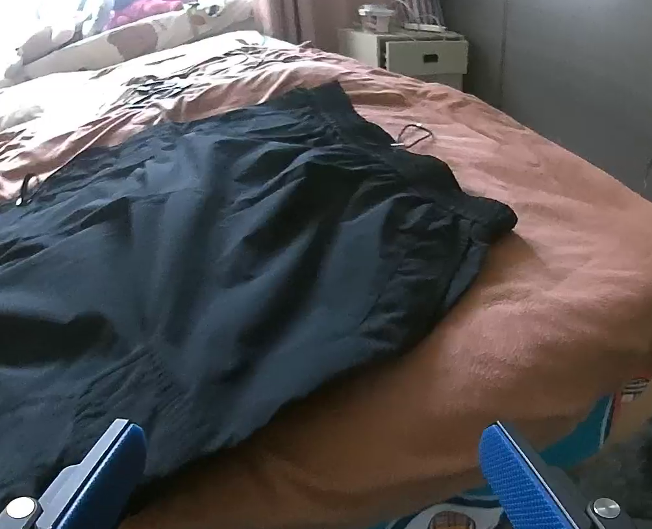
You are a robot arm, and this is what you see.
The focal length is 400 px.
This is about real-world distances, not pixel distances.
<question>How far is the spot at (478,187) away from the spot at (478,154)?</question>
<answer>approx. 7.9cm</answer>
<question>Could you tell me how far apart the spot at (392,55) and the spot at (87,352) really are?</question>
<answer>approx. 142.2cm</answer>
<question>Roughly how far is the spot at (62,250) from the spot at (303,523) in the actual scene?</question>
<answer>approx. 27.8cm</answer>
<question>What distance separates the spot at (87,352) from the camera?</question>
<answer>approx. 20.3cm</answer>
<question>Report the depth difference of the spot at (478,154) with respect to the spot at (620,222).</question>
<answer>approx. 10.8cm</answer>
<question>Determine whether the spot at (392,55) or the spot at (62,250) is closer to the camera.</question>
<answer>the spot at (62,250)</answer>
